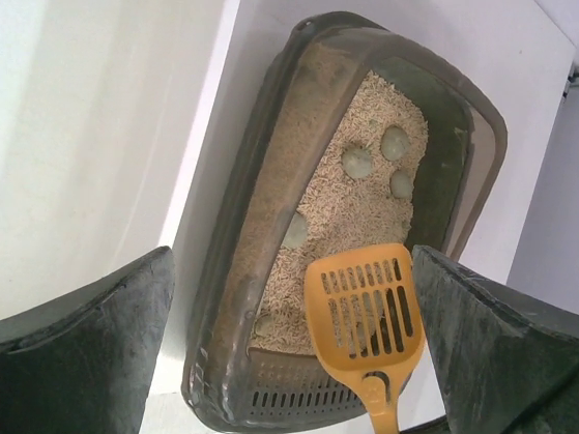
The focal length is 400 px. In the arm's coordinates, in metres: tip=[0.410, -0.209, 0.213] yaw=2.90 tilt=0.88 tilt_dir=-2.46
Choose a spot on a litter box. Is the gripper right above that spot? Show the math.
Litter box: at (240, 388)
Where the gripper would land: (186, 208)
Gap right in the image ≈ 0.036 m
Gap up in the image ≈ -0.146 m
Image right, in the arm's axes = (cos(yaw), sin(yaw)) = (cos(2.90), sin(2.90)) = (-0.971, 0.239)
Image up, in the arm's axes = (-sin(yaw), cos(yaw)) = (-0.239, -0.971)
Move = gap right × image right + gap up × image up = 0.036 × (-0.971, 0.239) + (-0.146) × (-0.239, -0.971) = (0.000, 0.150) m
Goal = tip + move = (0.410, -0.209) + (0.000, 0.150) = (0.410, -0.059) m
Length of the move = √(0.000² + 0.150²) = 0.150 m
Lined up (within 0.02 m)? 0.150 ≥ 0.02, so no
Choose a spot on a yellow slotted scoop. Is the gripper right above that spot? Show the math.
Yellow slotted scoop: at (363, 311)
Where the gripper would land: (186, 208)
Gap right in the image ≈ 0.152 m
Gap up in the image ≈ -0.114 m
Image right, in the arm's axes = (cos(yaw), sin(yaw)) = (cos(2.90), sin(2.90)) = (-0.971, 0.239)
Image up, in the arm's axes = (-sin(yaw), cos(yaw)) = (-0.239, -0.971)
Move = gap right × image right + gap up × image up = 0.152 × (-0.971, 0.239) + (-0.114) × (-0.239, -0.971) = (-0.120, 0.147) m
Goal = tip + move = (0.410, -0.209) + (-0.120, 0.147) = (0.290, -0.062) m
Length of the move = √((-0.120)² + 0.147²) = 0.190 m
Lined up (within 0.02 m)? 0.190 ≥ 0.02, so no
